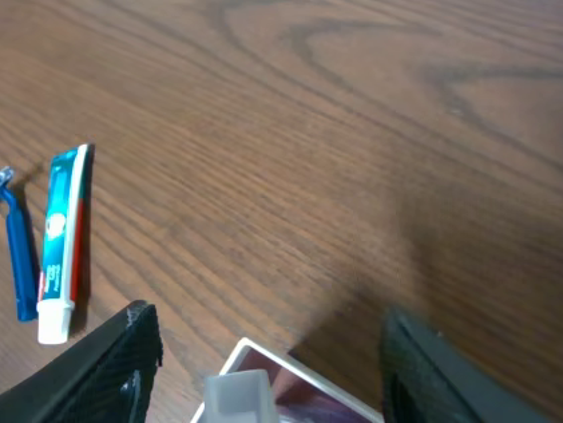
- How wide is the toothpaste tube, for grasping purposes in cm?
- The toothpaste tube is approximately 2.4 centimetres in width.
